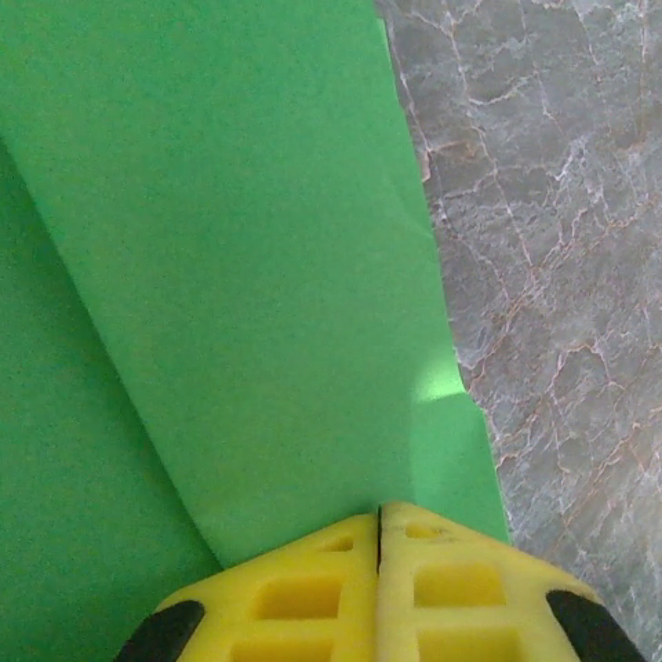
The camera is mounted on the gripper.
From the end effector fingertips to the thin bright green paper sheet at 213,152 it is 2.6 in.
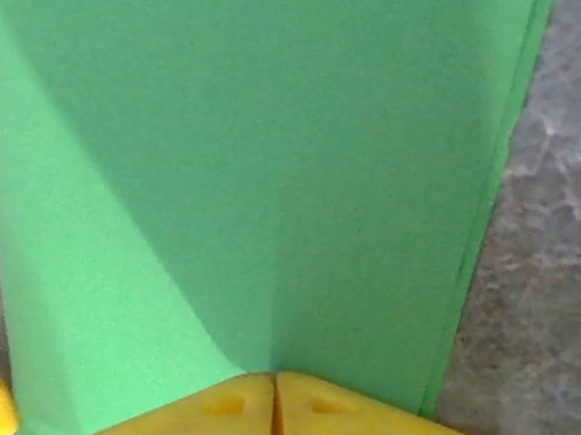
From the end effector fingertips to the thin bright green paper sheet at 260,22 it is 2.1 in.
